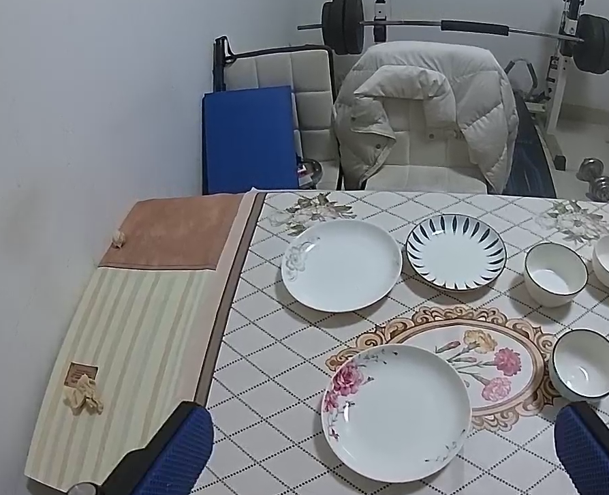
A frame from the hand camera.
Is the patterned tablecloth located at (x=447, y=487) in excess of 300 millimeters from the lens? Yes
How far is pixel (x=521, y=73) away from pixel (x=493, y=402)? About 2089 millimeters
